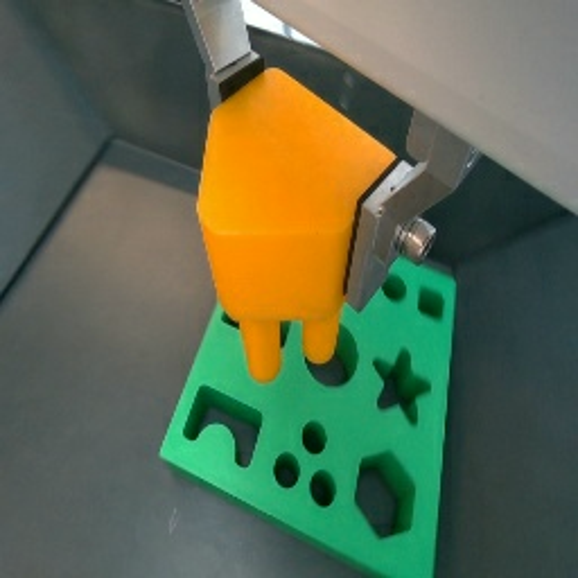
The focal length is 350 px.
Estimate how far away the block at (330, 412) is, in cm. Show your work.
Physical span ≈ 23.7 cm
Edge pixels: (181, 401), (444, 422)
Apparent span = √((444 − 181)² + (422 − 401)²) = 264 px
Depth = focal length × physical span / apparent span = 350 × 23.7 / 264 = 31.4 cm
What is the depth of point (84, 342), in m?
0.383
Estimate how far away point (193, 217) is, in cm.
45.9
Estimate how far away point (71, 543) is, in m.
0.308
